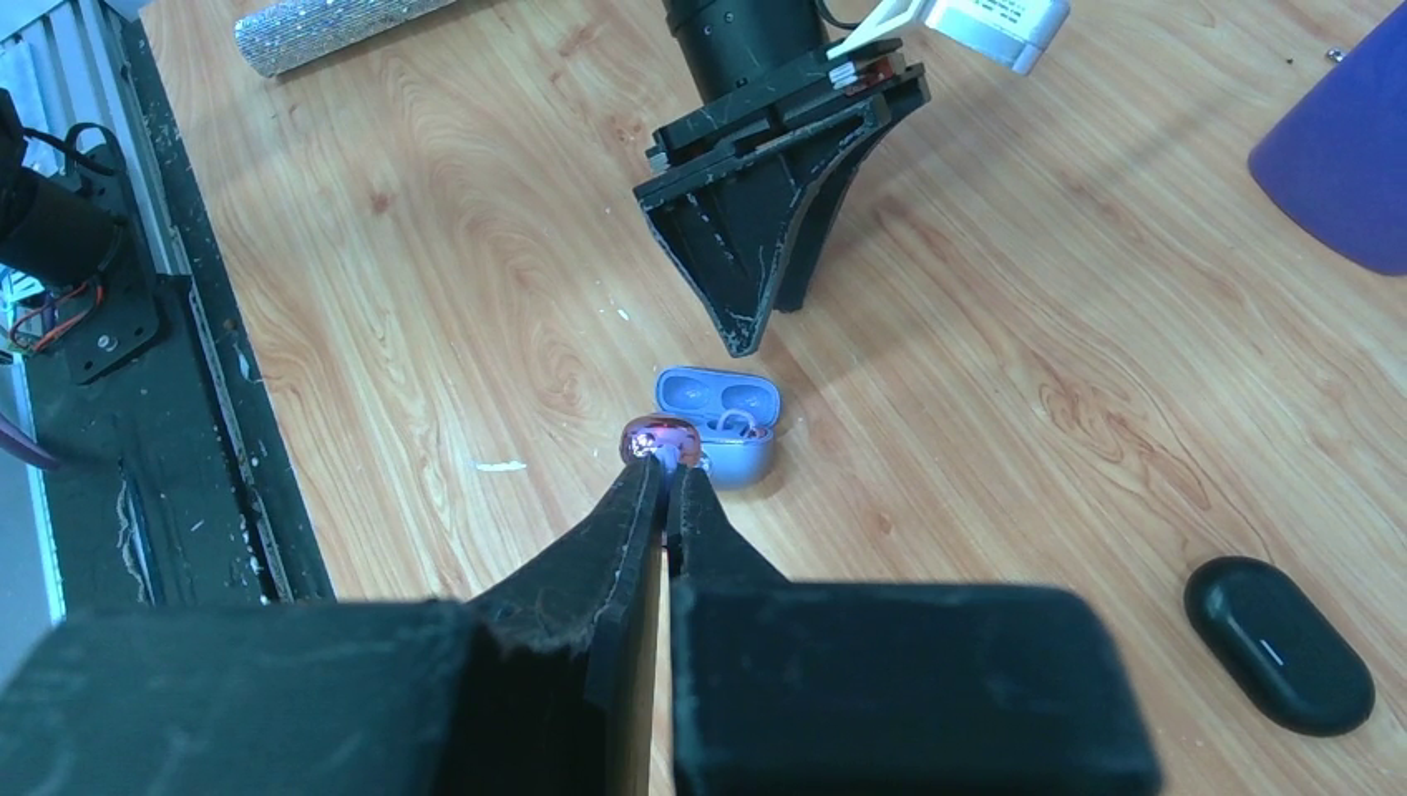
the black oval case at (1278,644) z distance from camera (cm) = 26.0
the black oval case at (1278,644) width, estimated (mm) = 39
